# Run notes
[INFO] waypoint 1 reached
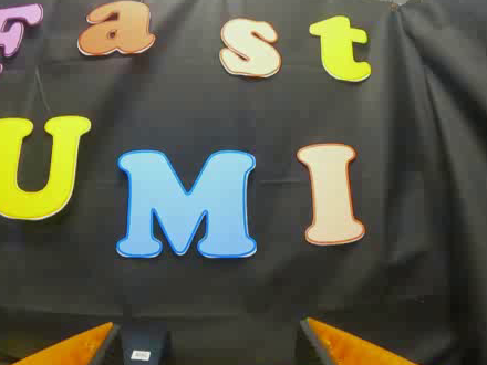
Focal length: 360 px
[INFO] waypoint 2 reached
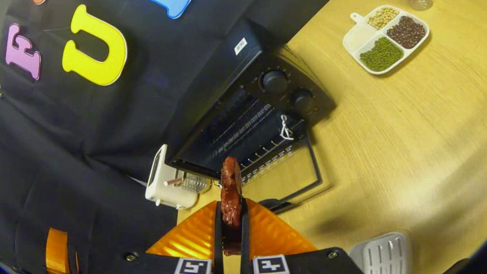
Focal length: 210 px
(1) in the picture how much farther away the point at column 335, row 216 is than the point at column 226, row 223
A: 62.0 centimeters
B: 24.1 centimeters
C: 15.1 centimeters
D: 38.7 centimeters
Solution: C
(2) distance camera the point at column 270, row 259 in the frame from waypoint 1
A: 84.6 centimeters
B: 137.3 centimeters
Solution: A
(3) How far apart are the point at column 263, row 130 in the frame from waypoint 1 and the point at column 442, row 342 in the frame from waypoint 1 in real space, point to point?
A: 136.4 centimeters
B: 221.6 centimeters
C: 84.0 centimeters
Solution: C
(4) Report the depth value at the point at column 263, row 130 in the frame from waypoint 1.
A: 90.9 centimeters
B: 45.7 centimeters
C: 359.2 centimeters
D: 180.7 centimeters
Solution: A
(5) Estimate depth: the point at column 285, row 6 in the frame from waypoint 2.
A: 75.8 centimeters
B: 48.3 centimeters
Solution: B
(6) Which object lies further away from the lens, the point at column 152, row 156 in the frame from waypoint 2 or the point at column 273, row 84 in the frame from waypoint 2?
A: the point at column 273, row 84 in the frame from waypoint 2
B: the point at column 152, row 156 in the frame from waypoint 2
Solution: B
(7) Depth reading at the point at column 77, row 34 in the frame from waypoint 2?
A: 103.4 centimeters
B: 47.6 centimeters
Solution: B
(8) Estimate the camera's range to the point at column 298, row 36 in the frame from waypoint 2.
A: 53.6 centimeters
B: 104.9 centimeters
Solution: A
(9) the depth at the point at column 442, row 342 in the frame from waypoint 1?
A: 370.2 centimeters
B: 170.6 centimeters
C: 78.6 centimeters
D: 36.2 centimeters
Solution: C
